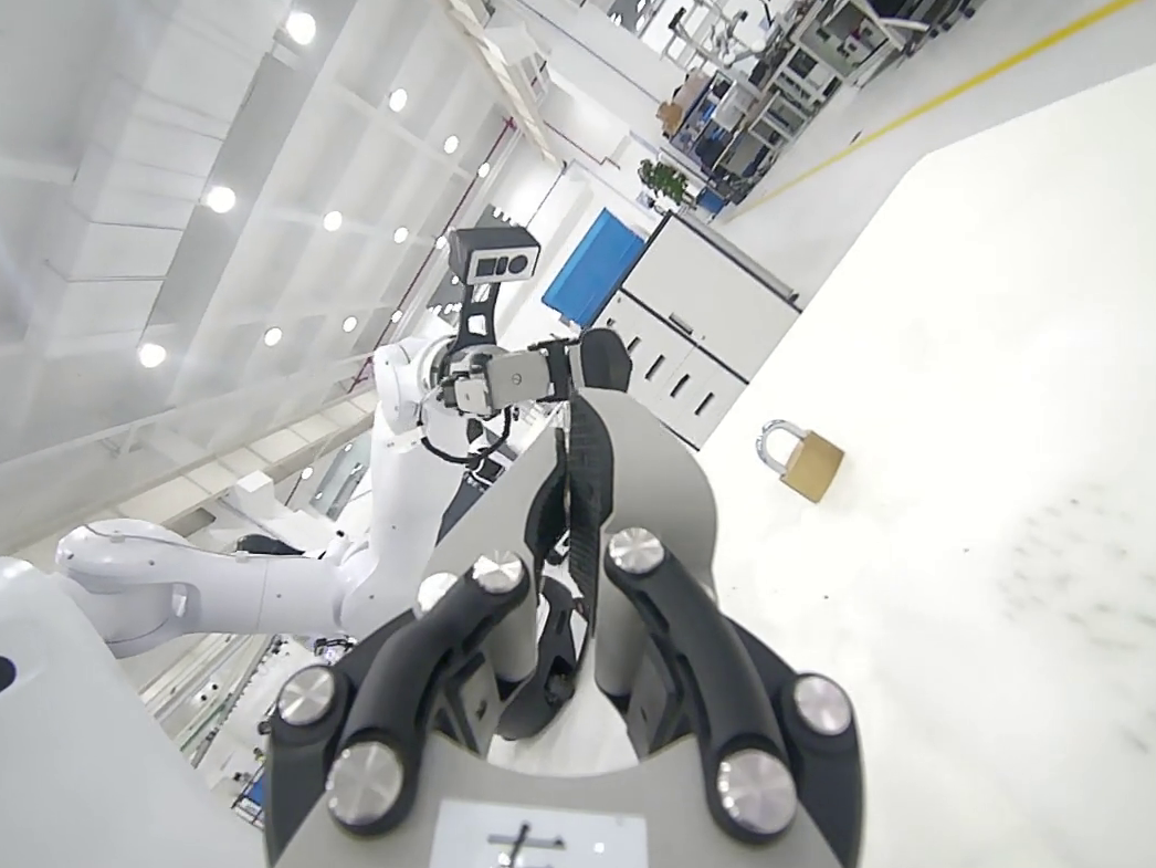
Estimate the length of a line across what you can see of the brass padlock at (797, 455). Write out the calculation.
True span ~ 4.2 cm
Edges: (782, 479), (813, 431)
Apparent span = sqrt((813 - 782)**2 + (479 - 431)**2) = 57 px
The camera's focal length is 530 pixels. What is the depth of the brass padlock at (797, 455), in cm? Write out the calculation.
Depth = focal length * true span / apparent span = 530 * 4.2 / 57 = 39.1 cm
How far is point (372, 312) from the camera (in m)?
6.096
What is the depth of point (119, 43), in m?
2.398
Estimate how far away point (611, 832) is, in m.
0.053
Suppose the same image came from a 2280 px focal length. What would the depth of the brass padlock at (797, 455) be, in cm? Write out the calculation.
Depth = focal length * true span / apparent span = 2280 * 4.2 / 57 = 168.0 cm
